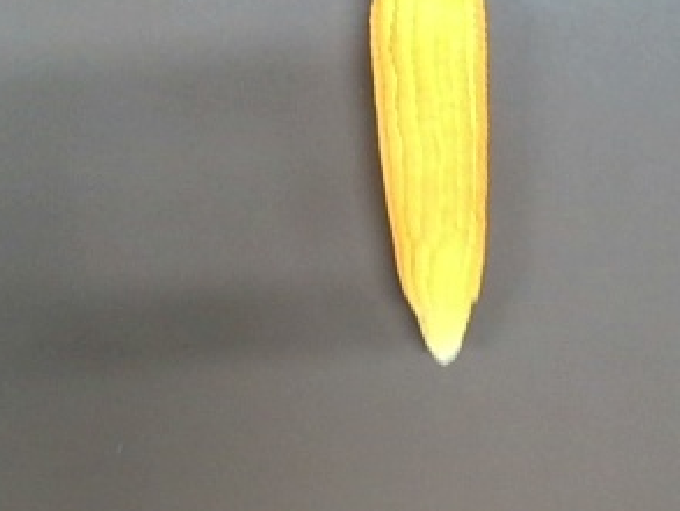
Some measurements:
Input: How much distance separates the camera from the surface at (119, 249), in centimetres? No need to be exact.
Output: Estimated at 46 cm.
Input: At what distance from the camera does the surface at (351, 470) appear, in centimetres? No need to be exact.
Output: About 48 cm from the camera.
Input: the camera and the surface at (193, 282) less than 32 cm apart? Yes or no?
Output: no
